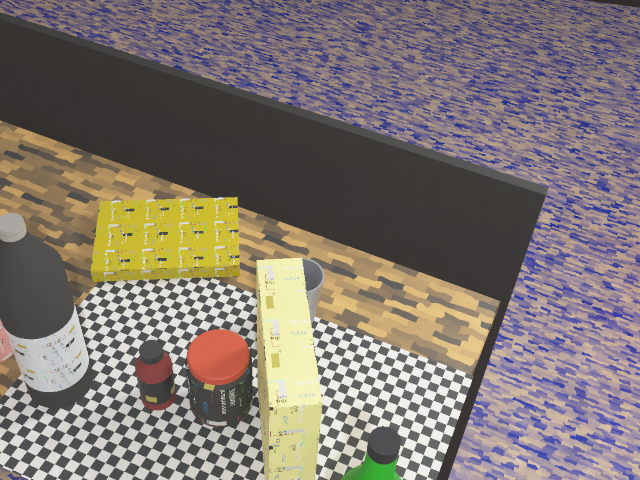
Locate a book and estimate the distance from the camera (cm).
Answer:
(166,239), 127.9 cm

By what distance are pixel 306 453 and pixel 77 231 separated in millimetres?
636

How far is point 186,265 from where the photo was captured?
1243 millimetres

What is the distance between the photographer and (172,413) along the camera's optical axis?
109.1 centimetres

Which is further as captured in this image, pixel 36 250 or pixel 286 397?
pixel 36 250

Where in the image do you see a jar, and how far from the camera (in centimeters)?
[219,378], 99.8 centimeters

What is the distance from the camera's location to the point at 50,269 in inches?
36.75

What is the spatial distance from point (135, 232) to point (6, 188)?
268 millimetres

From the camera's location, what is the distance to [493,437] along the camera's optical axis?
7.108ft

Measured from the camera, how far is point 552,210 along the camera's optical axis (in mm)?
2795

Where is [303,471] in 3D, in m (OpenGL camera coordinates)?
(-0.018, -0.258, -0.897)

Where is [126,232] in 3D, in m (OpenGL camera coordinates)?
(-0.308, 0.012, -1.285)

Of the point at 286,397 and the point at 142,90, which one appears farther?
the point at 142,90

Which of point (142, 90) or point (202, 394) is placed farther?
point (142, 90)

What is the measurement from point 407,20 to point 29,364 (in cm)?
293.2

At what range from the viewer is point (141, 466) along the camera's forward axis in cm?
103.5

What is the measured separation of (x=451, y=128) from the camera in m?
3.084

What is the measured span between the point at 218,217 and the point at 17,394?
1.353 feet

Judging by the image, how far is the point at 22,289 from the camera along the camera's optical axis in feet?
3.008
